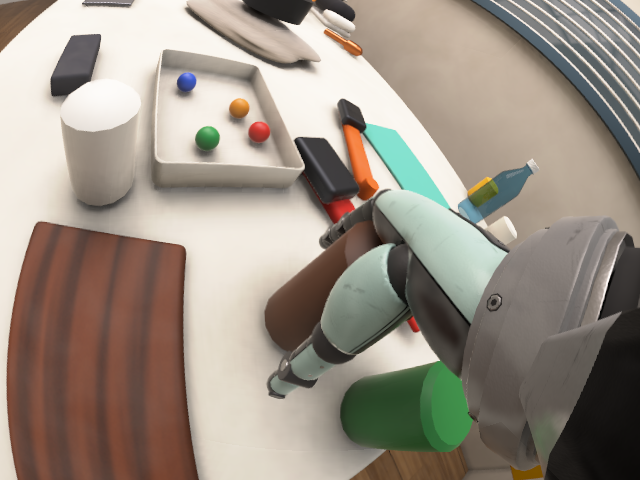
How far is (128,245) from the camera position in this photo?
0.156m

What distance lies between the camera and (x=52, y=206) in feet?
0.446

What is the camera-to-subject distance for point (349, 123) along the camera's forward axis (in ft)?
1.394

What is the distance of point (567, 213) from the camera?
76.7cm

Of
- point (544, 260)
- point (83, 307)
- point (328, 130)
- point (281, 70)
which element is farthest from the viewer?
point (281, 70)

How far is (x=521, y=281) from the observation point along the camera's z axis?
0.040m

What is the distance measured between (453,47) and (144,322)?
160.1 cm

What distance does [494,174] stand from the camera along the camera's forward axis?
101.2 cm

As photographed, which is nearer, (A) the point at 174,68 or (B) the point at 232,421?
(B) the point at 232,421

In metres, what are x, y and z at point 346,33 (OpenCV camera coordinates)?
(0.129, -1.002, 1.033)

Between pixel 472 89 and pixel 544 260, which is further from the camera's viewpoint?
pixel 472 89

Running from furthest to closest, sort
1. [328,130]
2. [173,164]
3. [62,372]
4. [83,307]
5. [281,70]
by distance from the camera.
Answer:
[281,70] → [328,130] → [173,164] → [83,307] → [62,372]

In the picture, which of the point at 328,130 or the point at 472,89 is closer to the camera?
the point at 328,130

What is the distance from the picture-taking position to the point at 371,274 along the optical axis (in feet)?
0.293

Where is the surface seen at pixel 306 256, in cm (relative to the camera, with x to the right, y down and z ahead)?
(-1.3, 1.6, 25.9)

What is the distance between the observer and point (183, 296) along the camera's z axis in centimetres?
16.8

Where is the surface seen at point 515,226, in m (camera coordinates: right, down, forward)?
(0.856, -0.059, 0.961)

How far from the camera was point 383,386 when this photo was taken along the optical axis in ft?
0.571

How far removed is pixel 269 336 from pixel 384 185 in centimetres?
31.0

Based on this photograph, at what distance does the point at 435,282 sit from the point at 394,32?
1.823 metres

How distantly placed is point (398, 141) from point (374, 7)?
1.603 meters

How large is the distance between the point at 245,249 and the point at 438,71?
1.449 meters

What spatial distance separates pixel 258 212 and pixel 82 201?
0.164m
